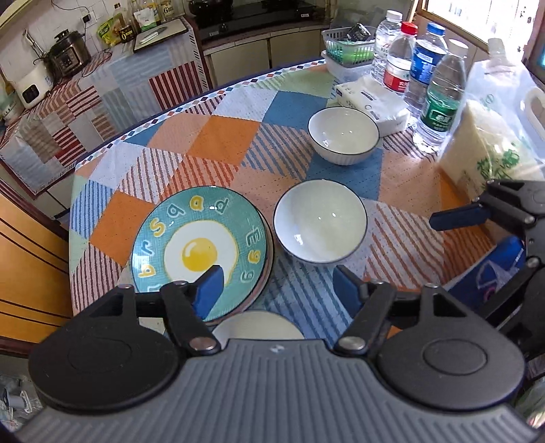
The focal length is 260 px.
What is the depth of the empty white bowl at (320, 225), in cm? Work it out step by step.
True size: about 12.0 cm
Edges: (273, 222), (367, 222)
Size in pixels = 367 - 273 = 94 px
Depth = focal length * true size / size in pixels = 260 * 12.0 / 94 = 33.2 cm
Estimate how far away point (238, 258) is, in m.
0.334
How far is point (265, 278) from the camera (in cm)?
30.5
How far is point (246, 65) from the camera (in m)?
1.228
